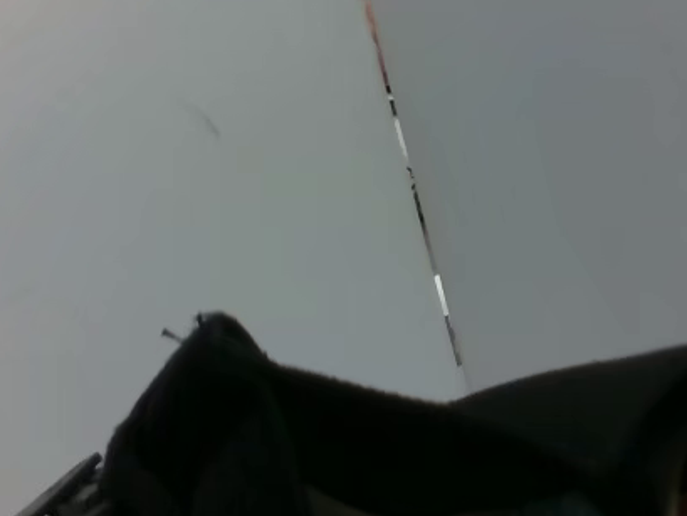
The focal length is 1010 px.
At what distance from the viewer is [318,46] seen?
839mm

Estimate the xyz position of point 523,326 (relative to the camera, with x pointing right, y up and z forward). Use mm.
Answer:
(133, -51, 758)

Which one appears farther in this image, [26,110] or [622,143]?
[26,110]

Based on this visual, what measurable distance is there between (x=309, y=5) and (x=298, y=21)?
1.8cm

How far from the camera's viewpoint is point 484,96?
0.74 meters

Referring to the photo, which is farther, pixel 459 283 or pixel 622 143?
pixel 459 283

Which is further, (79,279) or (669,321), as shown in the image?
(79,279)

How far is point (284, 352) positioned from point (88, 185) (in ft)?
0.65

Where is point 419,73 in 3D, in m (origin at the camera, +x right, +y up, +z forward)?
(0.061, 0.149, 0.812)

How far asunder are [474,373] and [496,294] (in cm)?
8.4

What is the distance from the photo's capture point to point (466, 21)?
2.441 feet

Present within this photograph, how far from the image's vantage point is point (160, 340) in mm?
761

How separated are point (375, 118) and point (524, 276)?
0.20 m

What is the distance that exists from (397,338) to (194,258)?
18.2cm

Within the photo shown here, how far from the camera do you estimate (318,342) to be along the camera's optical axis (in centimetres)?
81.1

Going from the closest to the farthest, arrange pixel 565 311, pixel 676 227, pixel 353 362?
pixel 676 227
pixel 565 311
pixel 353 362

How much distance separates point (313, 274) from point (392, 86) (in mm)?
175

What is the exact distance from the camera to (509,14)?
698mm

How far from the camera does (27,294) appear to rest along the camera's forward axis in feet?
2.38

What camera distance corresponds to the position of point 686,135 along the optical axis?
582 millimetres

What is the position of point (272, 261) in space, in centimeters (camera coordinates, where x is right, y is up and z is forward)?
(-5.6, -0.3, 80.3)

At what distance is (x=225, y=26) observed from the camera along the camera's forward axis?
809 millimetres

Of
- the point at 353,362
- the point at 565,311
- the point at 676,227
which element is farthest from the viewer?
the point at 353,362
